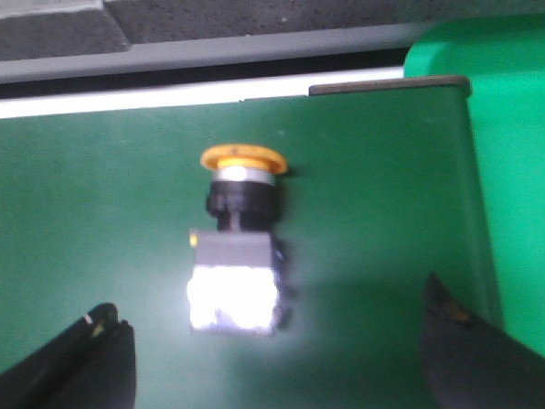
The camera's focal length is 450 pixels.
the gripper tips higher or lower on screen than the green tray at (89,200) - lower
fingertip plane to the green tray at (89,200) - 112 millimetres
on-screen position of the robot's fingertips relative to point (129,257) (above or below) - below
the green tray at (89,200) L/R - left
